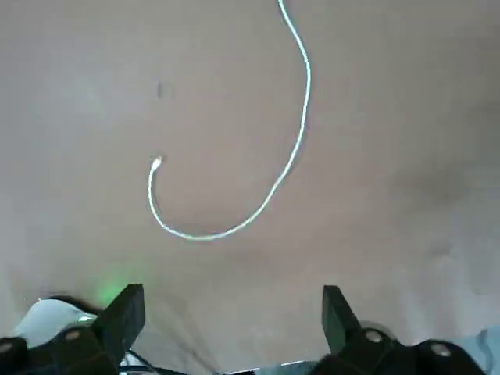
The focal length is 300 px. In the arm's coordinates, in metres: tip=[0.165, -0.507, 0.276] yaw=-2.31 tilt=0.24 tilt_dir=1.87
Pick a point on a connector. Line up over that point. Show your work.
Connector: pixel (157, 162)
Going straight down, the gripper lands at: (273, 161)
Offset right in the image ≈ -0.172 m
Offset up in the image ≈ -0.004 m
Image right, in the arm's axes = (cos(yaw), sin(yaw)) = (cos(-2.31), sin(-2.31)) = (-0.674, -0.739)
Image up, in the arm's axes = (-sin(yaw), cos(yaw)) = (0.739, -0.674)
Move = offset right × image right + offset up × image up = -0.172 × (-0.674, -0.739) + (-0.004) × (0.739, -0.674) = (0.113, 0.130) m
Goal = tip + move = (0.165, -0.507) + (0.113, 0.130) = (0.278, -0.377) m
Length of the move = √(0.113² + 0.130²) = 0.172 m
Lined up to begin with (within 0.02 m)? 0.172 ≥ 0.02, so no
